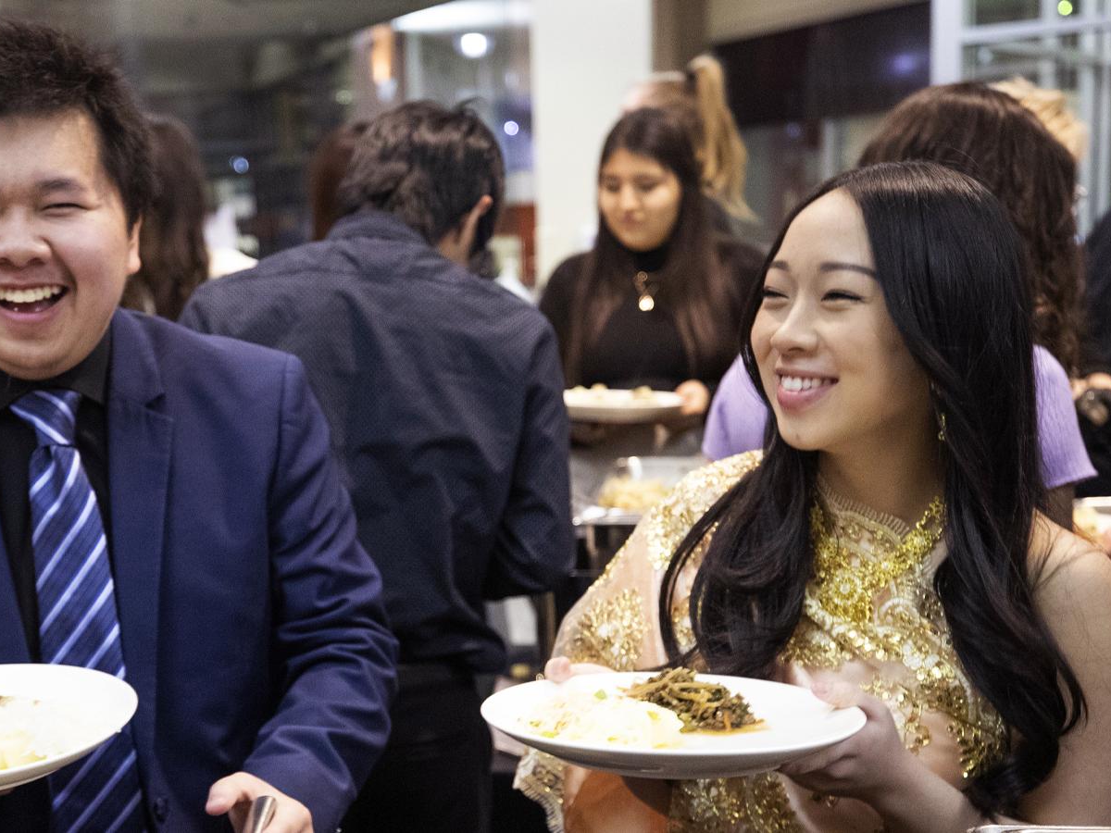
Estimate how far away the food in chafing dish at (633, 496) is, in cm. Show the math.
Edges: (599, 489), (666, 496)
Actual span ≈ 14.8 cm
Span in pixels = √((666 - 599)² + (496 - 489)²) = 67 px
Focal length ≈ 1410 px
Distance = focal length · actual span / span in pixels = 1410 · 14.8 / 67 = 311.5 cm
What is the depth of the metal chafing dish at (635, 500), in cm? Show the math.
Edges: (701, 455), (577, 584)
Actual span ≈ 37.6 cm
Span in pixels = √((701 - 577)² + (584 - 455)²) = 179 px
Distance = focal length · actual span / span in pixels = 1410 · 37.6 / 179 = 296.2 cm
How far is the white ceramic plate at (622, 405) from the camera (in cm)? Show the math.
Edges: (564, 404), (682, 404)
Actual span ≈ 29.1 cm
Span in pixels = 682 - 564 = 118 px
Distance = focal length · actual span / span in pixels = 1410 · 29.1 / 118 = 347.7 cm
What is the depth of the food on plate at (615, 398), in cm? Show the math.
Edges: (563, 395), (655, 397)
Actual span ≈ 23.3 cm
Span in pixels = √((655 - 563)² + (397 - 395)²) = 92 px
Distance = focal length · actual span / span in pixels = 1410 · 23.3 / 92 = 357.1 cm
